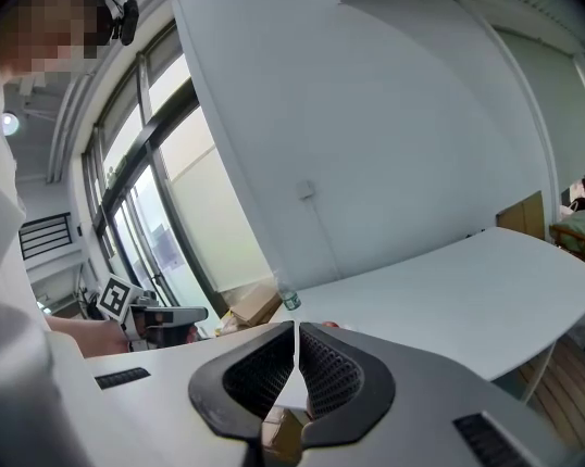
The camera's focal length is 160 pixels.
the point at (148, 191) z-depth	1.495m
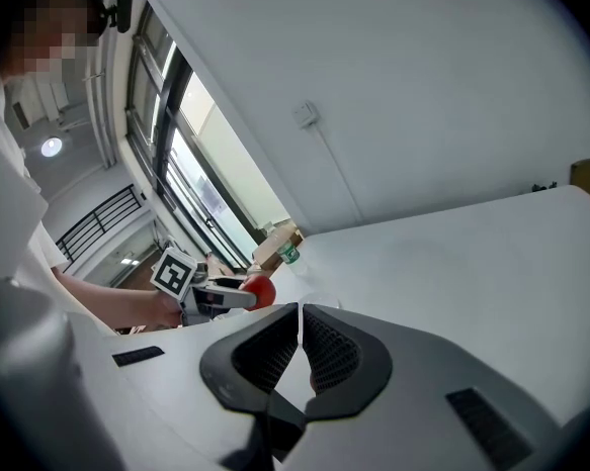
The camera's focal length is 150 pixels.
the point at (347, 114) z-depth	0.436m
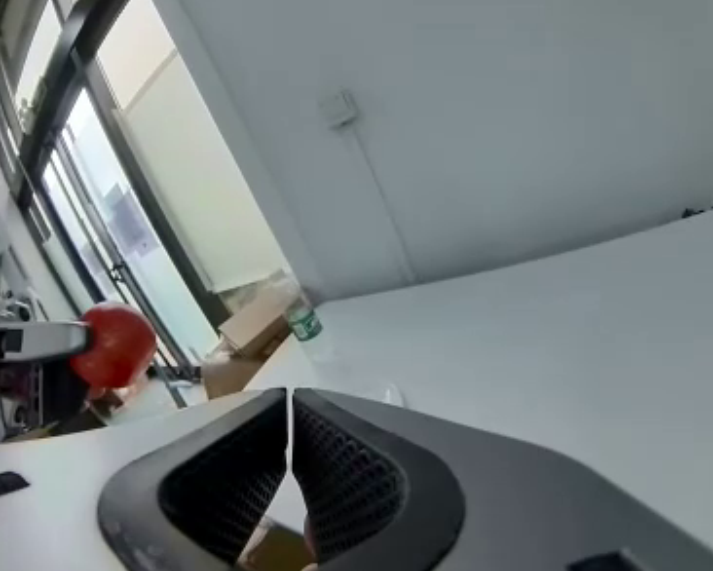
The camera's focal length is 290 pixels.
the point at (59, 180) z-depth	1.501m
